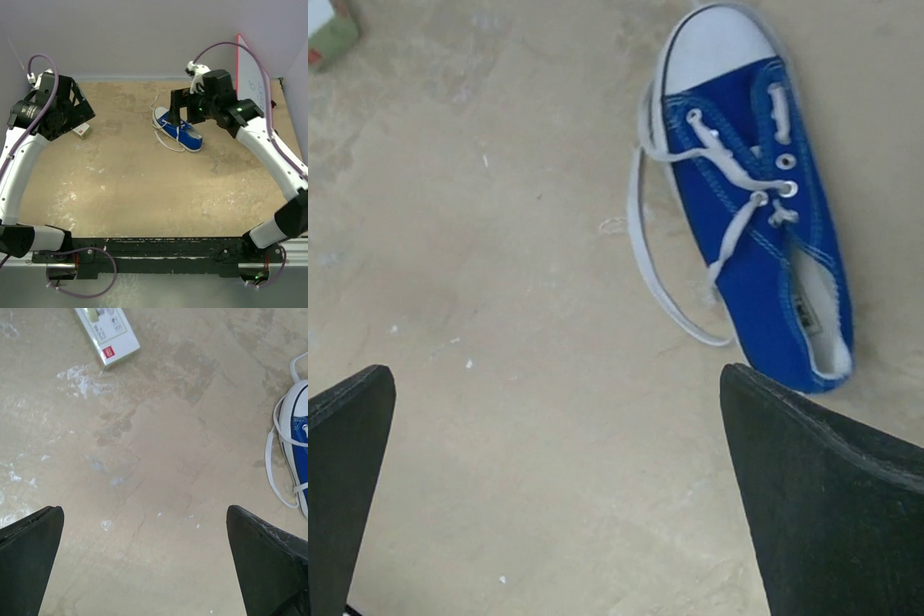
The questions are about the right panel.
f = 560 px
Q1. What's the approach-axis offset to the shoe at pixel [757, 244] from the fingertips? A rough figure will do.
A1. 16 cm from the fingertips.

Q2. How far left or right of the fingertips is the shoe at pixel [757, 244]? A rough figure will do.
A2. I'd say 12 cm to the right.

